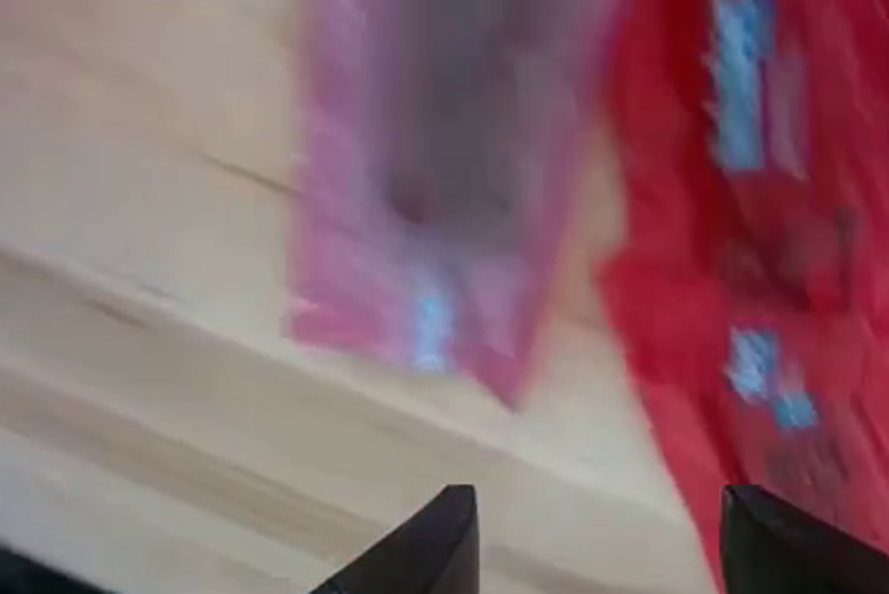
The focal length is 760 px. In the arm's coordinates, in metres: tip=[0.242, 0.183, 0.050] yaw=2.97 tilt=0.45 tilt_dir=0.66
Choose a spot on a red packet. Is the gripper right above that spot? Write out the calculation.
Red packet: pixel (785, 308)
Going straight down, the gripper lands at: (682, 337)
Gap right in the image ≈ 0.018 m
Gap up in the image ≈ 0.010 m
Image right, in the arm's axes = (cos(yaw), sin(yaw)) = (cos(2.97), sin(2.97)) = (-0.985, 0.171)
Image up, in the arm's axes = (-sin(yaw), cos(yaw)) = (-0.171, -0.985)
Move = gap right × image right + gap up × image up = 0.018 × (-0.985, 0.171) + 0.010 × (-0.171, -0.985) = (-0.019, -0.007) m
New position = tip + move = (0.242, 0.183) + (-0.019, -0.007) = (0.223, 0.176) m
Distance to move = √((-0.019)² + (-0.007)²) = 0.02025 m
Lined up (within 0.02 m)? 0.02025 ≥ 0.02, so no
